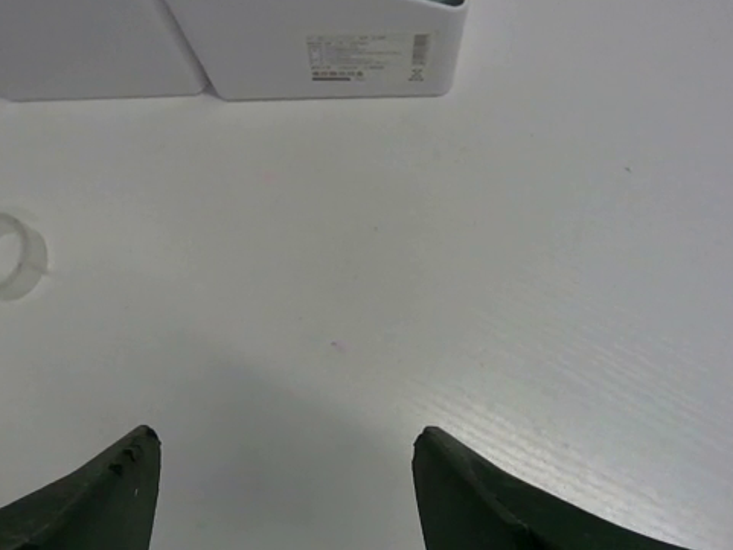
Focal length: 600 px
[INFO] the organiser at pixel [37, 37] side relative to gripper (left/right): left
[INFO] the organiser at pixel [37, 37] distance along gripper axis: 25.7 centimeters
